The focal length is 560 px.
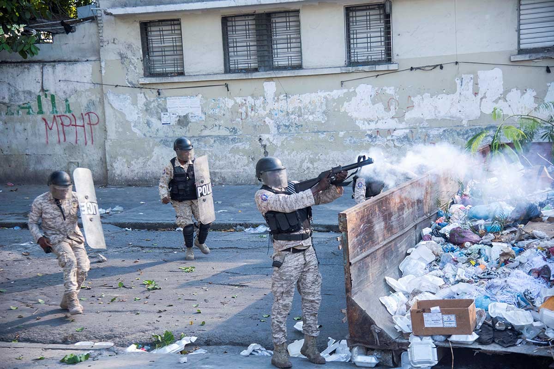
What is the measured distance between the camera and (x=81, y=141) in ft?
45.7

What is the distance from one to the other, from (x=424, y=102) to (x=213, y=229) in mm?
5501

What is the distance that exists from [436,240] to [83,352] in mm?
3983

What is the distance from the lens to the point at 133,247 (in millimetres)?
8781

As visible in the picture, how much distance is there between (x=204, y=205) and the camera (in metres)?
7.79

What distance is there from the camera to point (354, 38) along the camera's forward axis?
12453mm

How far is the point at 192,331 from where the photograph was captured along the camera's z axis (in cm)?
546

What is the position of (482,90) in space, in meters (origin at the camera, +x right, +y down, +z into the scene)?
(4.29, -1.97, 11.73)

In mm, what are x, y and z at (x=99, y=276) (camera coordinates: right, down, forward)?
(-2337, 1206, 7383)

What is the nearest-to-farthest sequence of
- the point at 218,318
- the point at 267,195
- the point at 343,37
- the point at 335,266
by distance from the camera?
the point at 267,195 < the point at 218,318 < the point at 335,266 < the point at 343,37

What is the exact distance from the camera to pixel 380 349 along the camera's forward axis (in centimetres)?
449

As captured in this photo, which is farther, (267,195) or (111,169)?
(111,169)

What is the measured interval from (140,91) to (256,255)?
23.0 feet

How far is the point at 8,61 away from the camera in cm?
1391

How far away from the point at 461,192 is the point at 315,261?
401 cm

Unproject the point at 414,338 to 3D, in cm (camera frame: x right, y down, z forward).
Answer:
(106, 119, 433)

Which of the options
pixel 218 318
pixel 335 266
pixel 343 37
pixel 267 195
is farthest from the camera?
pixel 343 37

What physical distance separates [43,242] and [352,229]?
3.29 meters

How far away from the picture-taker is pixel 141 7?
12688 mm

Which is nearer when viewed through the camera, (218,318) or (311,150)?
(218,318)

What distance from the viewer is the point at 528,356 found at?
423cm

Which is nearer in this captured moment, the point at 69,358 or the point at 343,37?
the point at 69,358

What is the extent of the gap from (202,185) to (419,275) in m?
3.39
